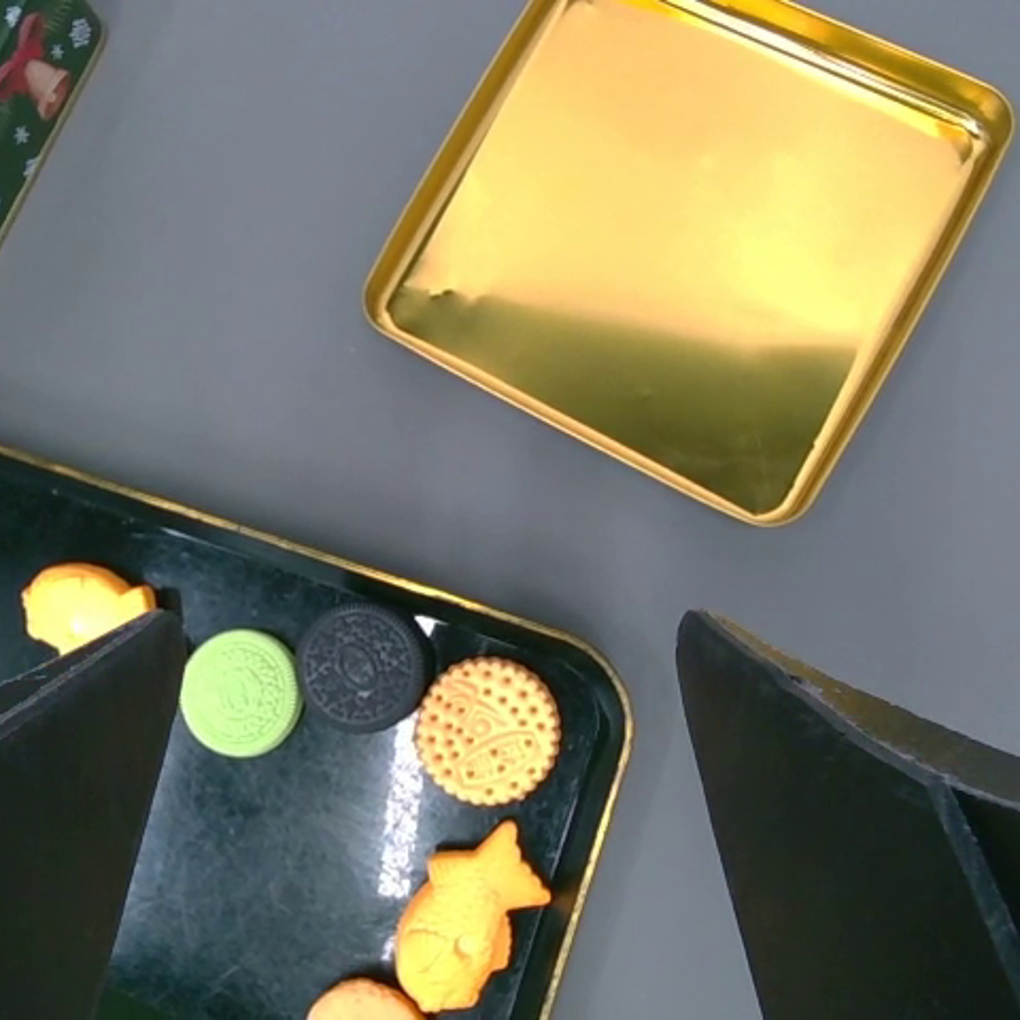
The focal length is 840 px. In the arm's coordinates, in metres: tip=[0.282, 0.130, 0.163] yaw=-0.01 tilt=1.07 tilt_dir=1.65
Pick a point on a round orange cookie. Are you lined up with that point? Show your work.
Round orange cookie: at (487, 732)
Where the gripper would land if lowered vertically: (496, 652)
Error right in the image: about -0.003 m
Error up in the image: about -0.026 m
Image right, in the arm's axes = (cos(yaw), sin(yaw)) = (cos(-0.01), sin(-0.01)) = (1.000, -0.010)
Image up, in the arm's axes = (-sin(yaw), cos(yaw)) = (0.010, 1.000)
Move = error right * image right + error up * image up = -0.003 * (1.000, -0.010) + (-0.026) * (0.010, 1.000) = (-0.003, -0.026) m
Goal = tip + move = (0.282, 0.130) + (-0.003, -0.026) = (0.279, 0.104) m
Length of the move = sqrt((-0.003)^2 + (-0.026)^2) = 0.026 m
Lined up (within 0.02 m)? 0.026 >= 0.02, so no
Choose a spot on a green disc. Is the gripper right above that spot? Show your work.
Green disc: at (239, 700)
Where the gripper would land if lowered vertically: (496, 652)
Error right in the image: about -0.090 m
Error up in the image: about -0.018 m
Image right, in the arm's axes = (cos(yaw), sin(yaw)) = (cos(-0.01), sin(-0.01)) = (1.000, -0.010)
Image up, in the arm's axes = (-sin(yaw), cos(yaw)) = (0.010, 1.000)
Move = error right * image right + error up * image up = -0.090 * (1.000, -0.010) + (-0.018) * (0.010, 1.000) = (-0.090, -0.017) m
Goal = tip + move = (0.282, 0.130) + (-0.090, -0.017) = (0.192, 0.113) m
Length of the move = sqrt((-0.090)^2 + (-0.017)^2) = 0.092 m
Lined up (within 0.02 m)? 0.092 >= 0.02, so no
